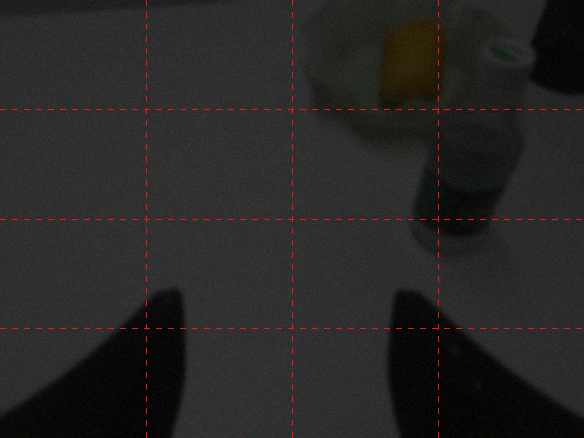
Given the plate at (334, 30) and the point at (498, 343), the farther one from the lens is the plate at (334, 30).
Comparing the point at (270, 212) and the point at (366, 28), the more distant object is the point at (366, 28).
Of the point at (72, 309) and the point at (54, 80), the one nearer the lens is the point at (72, 309).
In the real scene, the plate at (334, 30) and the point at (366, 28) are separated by 4.5 centimeters, point to point.
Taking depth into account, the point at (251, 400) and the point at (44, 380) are 13.6 centimeters apart.
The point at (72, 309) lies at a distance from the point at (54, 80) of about 28.7 centimeters.
